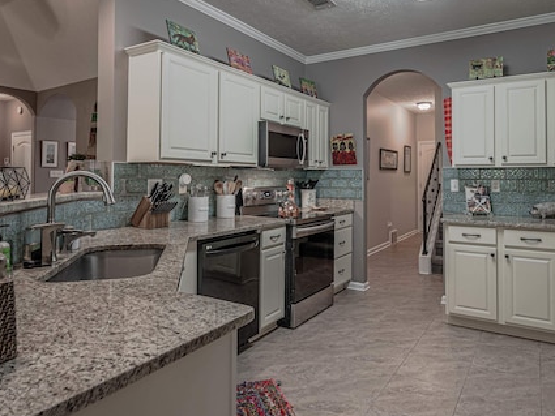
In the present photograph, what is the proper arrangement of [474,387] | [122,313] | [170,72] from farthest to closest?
[170,72]
[474,387]
[122,313]

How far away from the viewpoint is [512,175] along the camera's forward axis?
371 cm

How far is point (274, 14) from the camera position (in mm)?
3669

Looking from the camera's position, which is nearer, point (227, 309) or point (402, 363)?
point (227, 309)

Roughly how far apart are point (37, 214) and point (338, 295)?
313cm

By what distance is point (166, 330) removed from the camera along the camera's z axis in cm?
91

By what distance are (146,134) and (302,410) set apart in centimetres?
195

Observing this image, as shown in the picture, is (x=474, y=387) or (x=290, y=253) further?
(x=290, y=253)

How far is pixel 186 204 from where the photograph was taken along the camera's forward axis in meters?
3.43

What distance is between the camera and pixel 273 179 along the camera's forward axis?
175 inches

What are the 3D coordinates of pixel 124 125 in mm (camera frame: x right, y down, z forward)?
(-1050, -568, 2939)

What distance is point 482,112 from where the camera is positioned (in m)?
3.50

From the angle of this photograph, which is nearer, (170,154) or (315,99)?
(170,154)

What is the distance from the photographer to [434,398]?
2.30 metres

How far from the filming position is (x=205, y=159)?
3.15 m

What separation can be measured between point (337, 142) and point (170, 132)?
234 centimetres

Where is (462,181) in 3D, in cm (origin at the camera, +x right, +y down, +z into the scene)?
(179, -25, 394)

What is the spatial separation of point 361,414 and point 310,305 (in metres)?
1.54

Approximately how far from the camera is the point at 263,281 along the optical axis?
124 inches

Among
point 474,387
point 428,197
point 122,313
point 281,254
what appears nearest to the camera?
point 122,313

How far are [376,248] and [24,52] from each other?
5.77 metres

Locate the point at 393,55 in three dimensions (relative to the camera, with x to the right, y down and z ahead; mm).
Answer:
(1222, -1601, 4327)

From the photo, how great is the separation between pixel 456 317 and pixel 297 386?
173 cm
